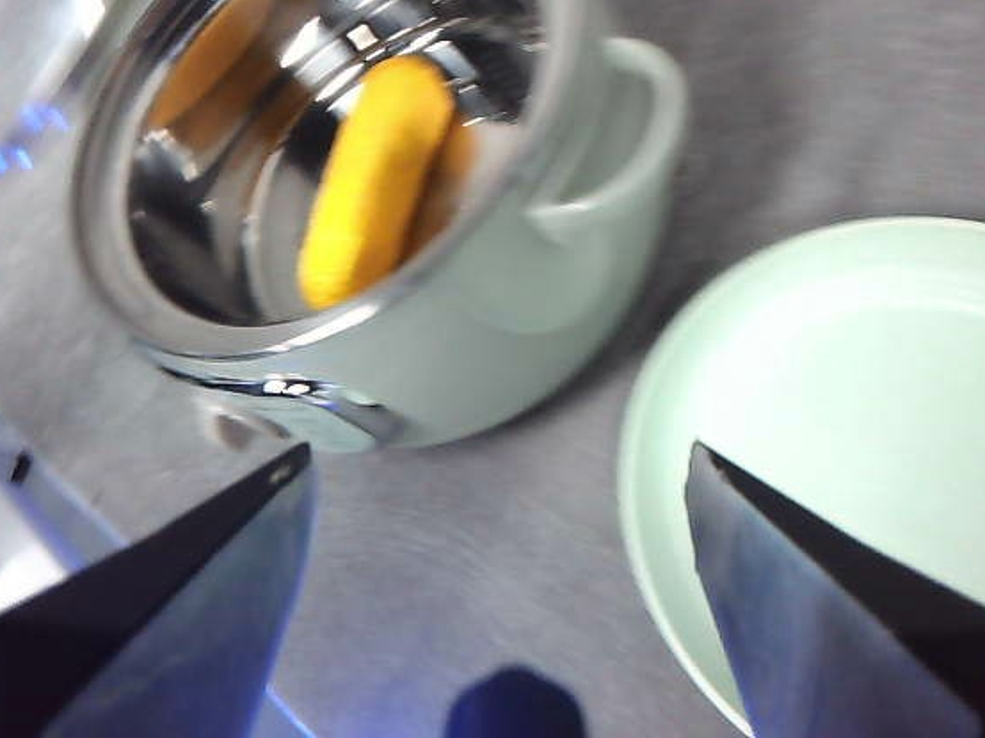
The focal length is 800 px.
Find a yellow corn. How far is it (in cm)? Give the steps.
Location: (374, 176)
Endpoints: (327, 166), (418, 205)
Apparent span = sqrt((418 - 327)^2 + (205 - 166)^2) = 99 px
Actual span: about 4.5 cm
Distance = focal length * actual span / apparent span = 800 * 4.5 / 99 = 36.4 cm
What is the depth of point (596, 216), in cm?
25.6
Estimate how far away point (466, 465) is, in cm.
37.0
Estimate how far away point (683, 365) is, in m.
0.327
